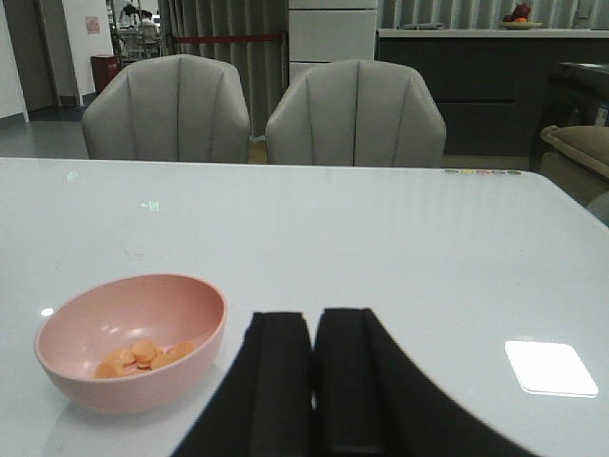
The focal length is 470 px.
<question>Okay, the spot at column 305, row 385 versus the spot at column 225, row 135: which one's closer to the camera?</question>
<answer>The spot at column 305, row 385</answer>
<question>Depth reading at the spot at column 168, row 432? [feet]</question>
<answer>1.1 feet</answer>
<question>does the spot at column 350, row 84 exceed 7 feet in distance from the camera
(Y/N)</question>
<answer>N</answer>
